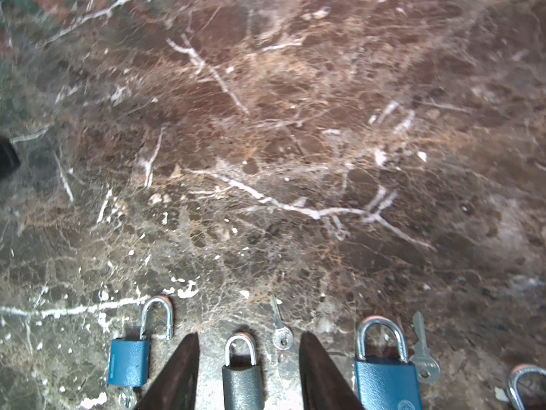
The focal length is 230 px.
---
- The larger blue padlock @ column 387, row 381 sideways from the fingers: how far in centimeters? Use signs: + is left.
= -9.4
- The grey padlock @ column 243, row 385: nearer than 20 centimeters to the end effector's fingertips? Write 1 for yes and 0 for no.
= 1
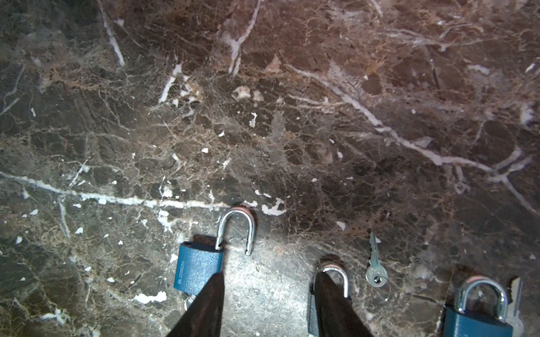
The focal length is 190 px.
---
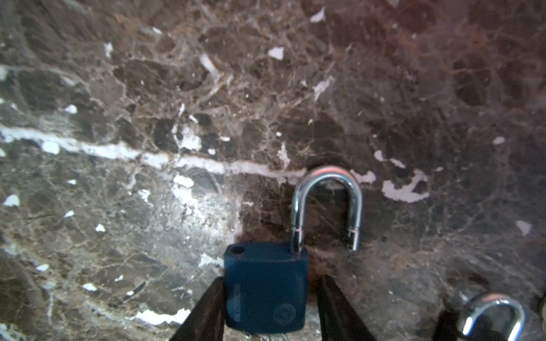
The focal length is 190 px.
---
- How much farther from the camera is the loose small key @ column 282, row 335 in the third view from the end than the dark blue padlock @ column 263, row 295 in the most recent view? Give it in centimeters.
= 10.7
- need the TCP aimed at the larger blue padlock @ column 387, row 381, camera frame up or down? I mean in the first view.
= down
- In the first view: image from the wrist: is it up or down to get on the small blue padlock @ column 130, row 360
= down
